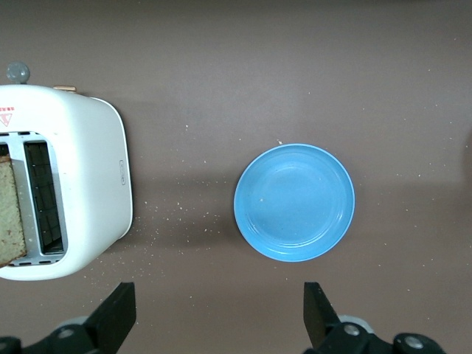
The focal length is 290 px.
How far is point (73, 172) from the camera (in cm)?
31.2
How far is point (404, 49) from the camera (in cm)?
46.2
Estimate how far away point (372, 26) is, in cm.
45.4
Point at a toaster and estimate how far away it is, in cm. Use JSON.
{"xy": [63, 138], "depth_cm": 30.4}
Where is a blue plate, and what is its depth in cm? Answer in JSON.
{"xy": [293, 197], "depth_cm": 48.3}
